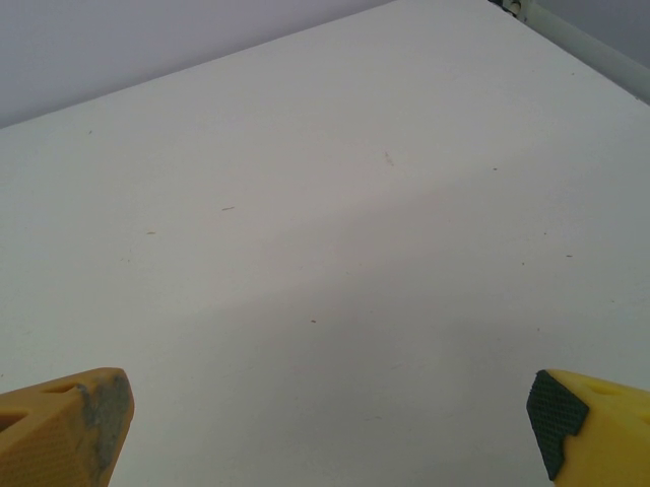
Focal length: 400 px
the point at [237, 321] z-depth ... 19.8 cm
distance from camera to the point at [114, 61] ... 40.5 cm
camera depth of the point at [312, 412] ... 16.2 cm
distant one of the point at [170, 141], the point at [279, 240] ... the point at [170, 141]
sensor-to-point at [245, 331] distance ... 19.3 cm
